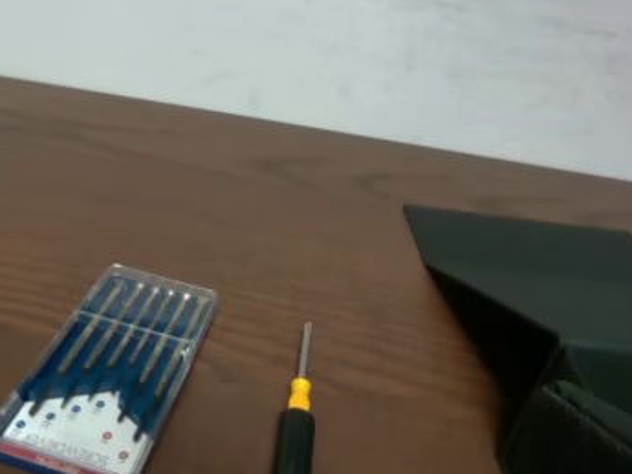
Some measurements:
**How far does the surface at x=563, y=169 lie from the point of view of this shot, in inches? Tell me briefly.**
The distance from the camera to the surface at x=563, y=169 is 25 in.

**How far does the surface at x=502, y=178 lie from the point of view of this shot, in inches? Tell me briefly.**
The distance from the camera to the surface at x=502, y=178 is 23 in.

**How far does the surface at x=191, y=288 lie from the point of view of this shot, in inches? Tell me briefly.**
The distance from the camera to the surface at x=191, y=288 is 14 in.

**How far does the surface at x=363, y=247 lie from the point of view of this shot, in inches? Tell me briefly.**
The distance from the camera to the surface at x=363, y=247 is 18 in.

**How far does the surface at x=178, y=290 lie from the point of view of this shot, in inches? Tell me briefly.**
The distance from the camera to the surface at x=178, y=290 is 14 in.

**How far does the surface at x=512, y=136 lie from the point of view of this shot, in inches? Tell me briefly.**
The distance from the camera to the surface at x=512, y=136 is 24 in.

